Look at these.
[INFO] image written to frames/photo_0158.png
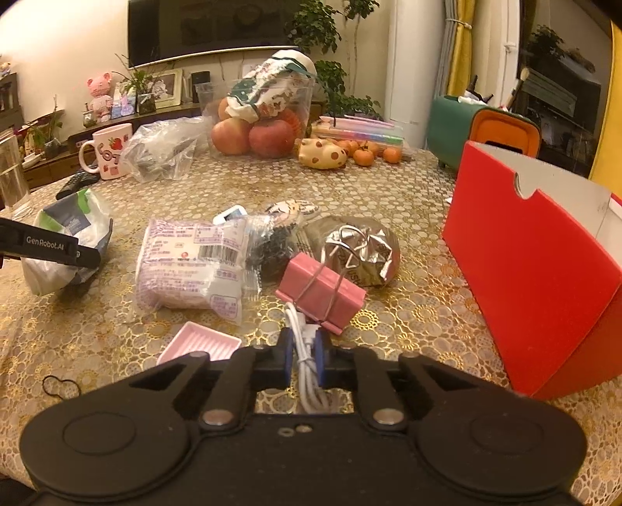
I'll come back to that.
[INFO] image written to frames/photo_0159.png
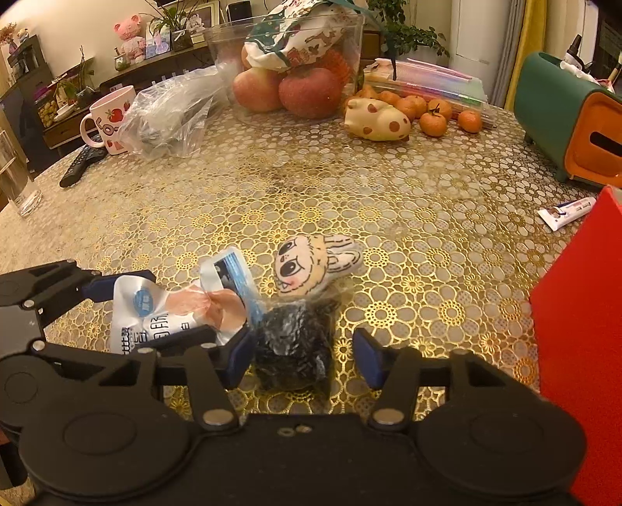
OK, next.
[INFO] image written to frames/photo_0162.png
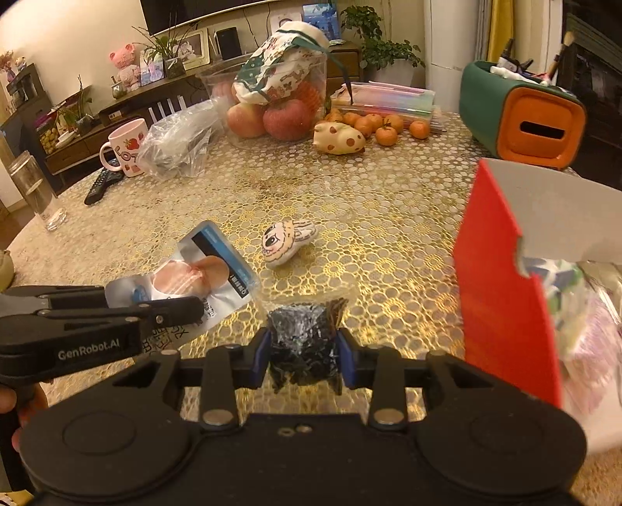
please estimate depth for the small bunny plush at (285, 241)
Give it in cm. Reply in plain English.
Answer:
By my estimate, the small bunny plush at (285, 241) is 27.0 cm from the camera.
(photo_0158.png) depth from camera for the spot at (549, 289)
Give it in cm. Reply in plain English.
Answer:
The spot at (549, 289) lies at roughly 12.5 cm from the camera.
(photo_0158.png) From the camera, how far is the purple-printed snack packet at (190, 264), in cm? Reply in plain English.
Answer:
Looking through the camera, the purple-printed snack packet at (190, 264) is about 18.2 cm away.
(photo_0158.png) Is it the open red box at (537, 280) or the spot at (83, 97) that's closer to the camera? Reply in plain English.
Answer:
Comparing the open red box at (537, 280) with the spot at (83, 97), the nearer to the camera is the open red box at (537, 280).
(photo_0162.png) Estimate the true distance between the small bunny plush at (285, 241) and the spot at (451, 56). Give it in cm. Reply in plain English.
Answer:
The Euclidean distance from the small bunny plush at (285, 241) to the spot at (451, 56) measures 156.8 cm.
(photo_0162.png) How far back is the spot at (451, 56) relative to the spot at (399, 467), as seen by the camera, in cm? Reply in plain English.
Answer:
Along the optical axis, the spot at (451, 56) is offset behind the spot at (399, 467) by 104.2 cm.
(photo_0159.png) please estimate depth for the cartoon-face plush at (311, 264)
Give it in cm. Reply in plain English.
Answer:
The range from the camera to the cartoon-face plush at (311, 264) is 17.4 cm.
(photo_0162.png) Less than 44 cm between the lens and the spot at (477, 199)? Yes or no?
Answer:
yes
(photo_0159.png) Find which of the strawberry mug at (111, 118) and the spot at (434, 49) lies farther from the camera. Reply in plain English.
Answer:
Out of the strawberry mug at (111, 118) and the spot at (434, 49), the one further from the camera is the spot at (434, 49).
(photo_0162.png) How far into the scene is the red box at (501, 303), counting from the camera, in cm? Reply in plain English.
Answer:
The camera sees the red box at (501, 303) at a depth of 14.9 cm.
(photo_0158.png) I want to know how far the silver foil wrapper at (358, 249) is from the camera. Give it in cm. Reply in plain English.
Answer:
The silver foil wrapper at (358, 249) is at a depth of 21.1 cm.
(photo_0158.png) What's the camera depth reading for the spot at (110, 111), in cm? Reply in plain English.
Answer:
The distance between the lens and the spot at (110, 111) is 150.8 cm.
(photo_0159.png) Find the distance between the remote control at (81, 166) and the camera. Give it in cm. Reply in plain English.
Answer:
In camera coordinates, the remote control at (81, 166) has a depth of 36.7 cm.
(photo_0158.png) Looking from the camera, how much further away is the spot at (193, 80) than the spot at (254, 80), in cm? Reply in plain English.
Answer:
The front-to-back separation from the spot at (254, 80) back to the spot at (193, 80) is 102.9 cm.
